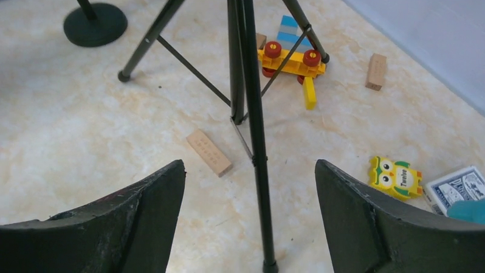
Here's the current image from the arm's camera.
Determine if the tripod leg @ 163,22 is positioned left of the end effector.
Yep.
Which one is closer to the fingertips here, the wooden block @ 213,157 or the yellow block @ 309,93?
The wooden block.
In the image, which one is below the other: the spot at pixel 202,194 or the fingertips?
The spot at pixel 202,194.
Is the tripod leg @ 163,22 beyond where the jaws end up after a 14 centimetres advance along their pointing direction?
Yep.
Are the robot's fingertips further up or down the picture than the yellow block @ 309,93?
Down.
